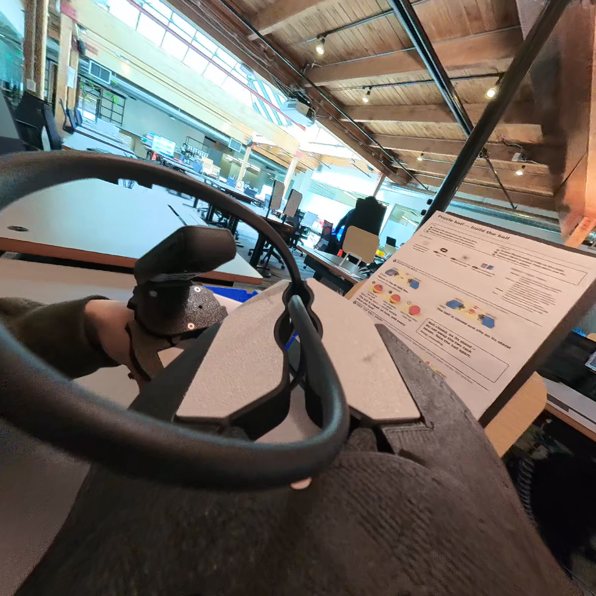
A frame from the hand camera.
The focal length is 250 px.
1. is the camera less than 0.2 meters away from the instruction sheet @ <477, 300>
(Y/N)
N
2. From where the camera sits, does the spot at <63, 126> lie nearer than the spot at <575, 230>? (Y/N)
Y
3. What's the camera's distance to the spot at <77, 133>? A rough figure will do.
approx. 4.1 meters
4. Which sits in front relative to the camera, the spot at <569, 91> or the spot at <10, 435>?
the spot at <10, 435>
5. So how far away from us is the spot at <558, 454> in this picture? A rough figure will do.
approx. 1.4 meters
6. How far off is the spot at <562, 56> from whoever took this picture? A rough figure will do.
approx. 1.9 meters
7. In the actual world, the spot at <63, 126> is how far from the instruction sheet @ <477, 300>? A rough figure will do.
approx. 6.1 meters
